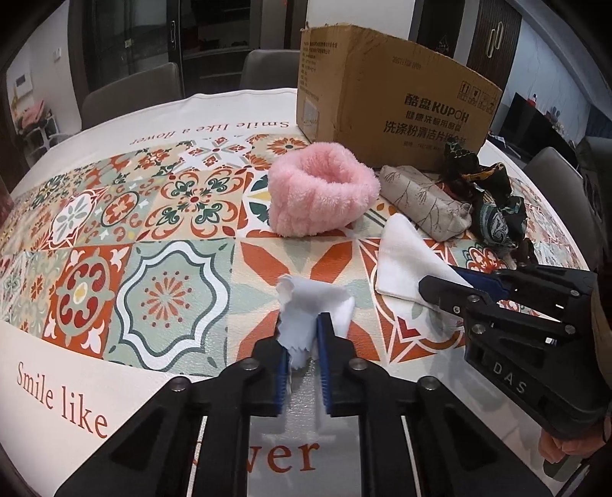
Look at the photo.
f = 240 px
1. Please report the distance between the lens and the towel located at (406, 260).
about 0.158 m
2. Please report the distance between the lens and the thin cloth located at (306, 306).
about 0.107 m
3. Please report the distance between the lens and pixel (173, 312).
about 0.131 m
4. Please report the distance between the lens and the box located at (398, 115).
about 0.184 m
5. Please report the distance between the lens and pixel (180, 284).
about 0.143 m
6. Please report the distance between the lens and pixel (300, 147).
about 0.262 m
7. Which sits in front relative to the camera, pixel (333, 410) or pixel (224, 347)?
pixel (333, 410)
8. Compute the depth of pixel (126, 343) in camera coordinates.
about 0.113 m
